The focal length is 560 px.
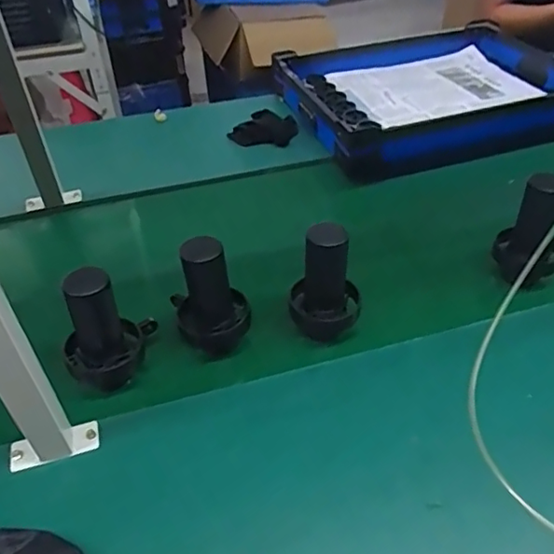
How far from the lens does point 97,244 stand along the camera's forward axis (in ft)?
5.51

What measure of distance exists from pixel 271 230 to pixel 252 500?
656 mm

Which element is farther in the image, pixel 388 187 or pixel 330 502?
pixel 388 187

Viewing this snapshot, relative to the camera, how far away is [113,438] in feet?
2.19

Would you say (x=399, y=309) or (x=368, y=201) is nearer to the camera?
(x=399, y=309)

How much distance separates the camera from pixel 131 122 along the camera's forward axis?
52.44 inches

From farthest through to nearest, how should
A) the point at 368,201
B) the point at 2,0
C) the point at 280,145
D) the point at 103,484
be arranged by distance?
the point at 2,0
the point at 280,145
the point at 368,201
the point at 103,484

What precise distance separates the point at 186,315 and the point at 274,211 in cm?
47.3

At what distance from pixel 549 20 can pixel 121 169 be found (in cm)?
130.2

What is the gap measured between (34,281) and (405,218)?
114.3 cm

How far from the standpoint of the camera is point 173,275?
0.91 m

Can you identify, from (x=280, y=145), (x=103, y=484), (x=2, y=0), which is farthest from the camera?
(x=2, y=0)

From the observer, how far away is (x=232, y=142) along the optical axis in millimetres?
1265

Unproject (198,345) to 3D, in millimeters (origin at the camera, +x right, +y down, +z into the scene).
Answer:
(-104, 91, 738)

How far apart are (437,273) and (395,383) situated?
33.3 cm

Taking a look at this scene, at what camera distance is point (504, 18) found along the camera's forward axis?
1691mm

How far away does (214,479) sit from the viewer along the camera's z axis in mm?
641

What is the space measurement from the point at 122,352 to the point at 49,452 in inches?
5.71

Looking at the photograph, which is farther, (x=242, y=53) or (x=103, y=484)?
(x=242, y=53)

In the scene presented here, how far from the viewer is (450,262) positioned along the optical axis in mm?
983

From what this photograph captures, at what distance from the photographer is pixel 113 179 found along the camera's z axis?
1.29 metres

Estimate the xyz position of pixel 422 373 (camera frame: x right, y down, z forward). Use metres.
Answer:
(0.185, 0.122, 0.706)

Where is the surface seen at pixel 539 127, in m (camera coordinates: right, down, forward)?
(0.583, -0.332, 1.236)
